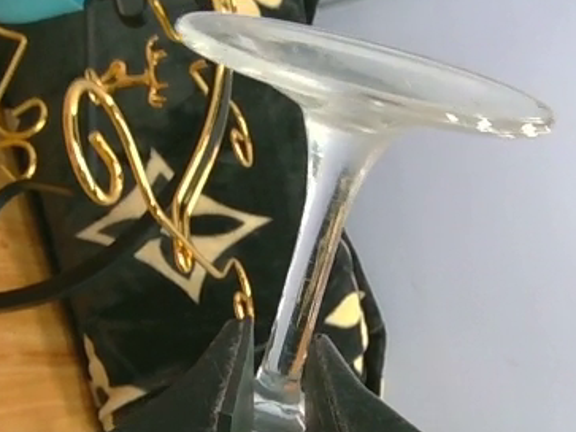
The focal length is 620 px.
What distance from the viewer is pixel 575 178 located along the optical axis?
33.90 inches

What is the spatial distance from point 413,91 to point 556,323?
80.1cm

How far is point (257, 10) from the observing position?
0.650 metres

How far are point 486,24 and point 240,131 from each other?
22.46 inches

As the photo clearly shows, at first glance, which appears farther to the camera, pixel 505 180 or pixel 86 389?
pixel 505 180

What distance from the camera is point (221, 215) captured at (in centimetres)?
61.7

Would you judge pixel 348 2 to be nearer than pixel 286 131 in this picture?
No

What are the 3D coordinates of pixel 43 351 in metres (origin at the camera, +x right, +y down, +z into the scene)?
(-0.252, 0.140, 0.624)

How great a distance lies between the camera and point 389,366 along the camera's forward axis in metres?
0.859

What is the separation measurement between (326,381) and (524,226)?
2.693 ft

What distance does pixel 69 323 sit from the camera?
27.22 inches

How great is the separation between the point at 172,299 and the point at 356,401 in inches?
21.18

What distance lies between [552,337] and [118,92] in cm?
63.9

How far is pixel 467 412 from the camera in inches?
32.89

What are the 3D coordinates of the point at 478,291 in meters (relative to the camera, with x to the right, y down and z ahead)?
(0.264, 0.105, 0.857)

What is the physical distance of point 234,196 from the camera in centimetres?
62.1

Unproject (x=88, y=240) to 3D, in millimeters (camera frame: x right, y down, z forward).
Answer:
(-199, 25, 615)

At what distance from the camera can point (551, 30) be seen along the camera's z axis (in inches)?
35.26

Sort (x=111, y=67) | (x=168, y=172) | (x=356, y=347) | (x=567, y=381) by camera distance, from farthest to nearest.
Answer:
1. (x=567, y=381)
2. (x=356, y=347)
3. (x=168, y=172)
4. (x=111, y=67)

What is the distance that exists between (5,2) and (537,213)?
0.696 meters

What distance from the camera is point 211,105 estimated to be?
34.3 centimetres

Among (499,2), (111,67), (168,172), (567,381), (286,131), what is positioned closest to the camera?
(111,67)

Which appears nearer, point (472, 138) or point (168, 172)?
point (168, 172)
